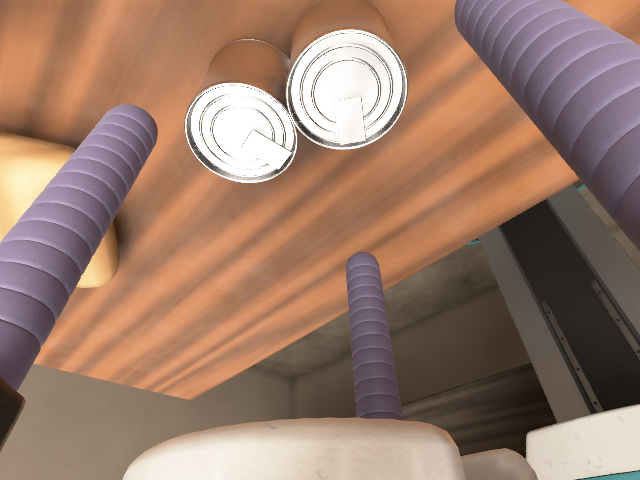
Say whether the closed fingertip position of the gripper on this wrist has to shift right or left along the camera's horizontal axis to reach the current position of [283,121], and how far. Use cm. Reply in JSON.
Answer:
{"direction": "left", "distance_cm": 1.9}

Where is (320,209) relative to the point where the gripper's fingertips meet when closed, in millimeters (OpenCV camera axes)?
(0, 9, 162)

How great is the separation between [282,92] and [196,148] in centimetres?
5.5

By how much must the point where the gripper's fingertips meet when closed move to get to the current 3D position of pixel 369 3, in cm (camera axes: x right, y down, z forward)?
(2.6, -9.0, 5.0)

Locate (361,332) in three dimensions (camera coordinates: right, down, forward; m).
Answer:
(0.017, 0.038, 0.146)

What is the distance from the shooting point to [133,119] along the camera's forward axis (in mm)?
112

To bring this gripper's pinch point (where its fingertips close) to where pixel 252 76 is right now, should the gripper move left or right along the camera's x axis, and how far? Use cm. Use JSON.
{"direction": "left", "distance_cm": 3.3}

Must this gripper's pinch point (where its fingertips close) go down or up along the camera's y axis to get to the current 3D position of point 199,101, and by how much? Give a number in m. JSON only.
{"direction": "up", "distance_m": 0.032}

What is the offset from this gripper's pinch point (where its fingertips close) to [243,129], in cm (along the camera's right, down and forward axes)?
(-4.0, -2.2, 4.5)

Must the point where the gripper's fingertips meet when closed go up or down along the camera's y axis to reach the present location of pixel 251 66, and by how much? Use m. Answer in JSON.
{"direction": "up", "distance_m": 0.052}

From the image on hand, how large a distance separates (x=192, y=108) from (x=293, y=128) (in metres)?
0.050

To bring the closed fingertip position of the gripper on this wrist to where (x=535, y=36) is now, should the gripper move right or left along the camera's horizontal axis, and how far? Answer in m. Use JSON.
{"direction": "right", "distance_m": 0.039}

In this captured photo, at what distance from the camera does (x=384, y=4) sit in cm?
19.0

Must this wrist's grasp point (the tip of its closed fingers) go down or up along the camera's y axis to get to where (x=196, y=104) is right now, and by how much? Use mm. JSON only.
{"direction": "up", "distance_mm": 31}

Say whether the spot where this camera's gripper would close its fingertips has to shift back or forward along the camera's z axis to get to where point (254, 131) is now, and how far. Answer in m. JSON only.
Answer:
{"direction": "forward", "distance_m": 0.044}

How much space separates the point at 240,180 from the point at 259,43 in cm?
7.7

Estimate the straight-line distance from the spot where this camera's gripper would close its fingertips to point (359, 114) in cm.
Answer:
5.0

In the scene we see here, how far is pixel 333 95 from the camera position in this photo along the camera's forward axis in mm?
169

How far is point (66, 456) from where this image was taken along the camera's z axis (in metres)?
1.581

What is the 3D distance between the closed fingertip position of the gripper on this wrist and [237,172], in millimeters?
81
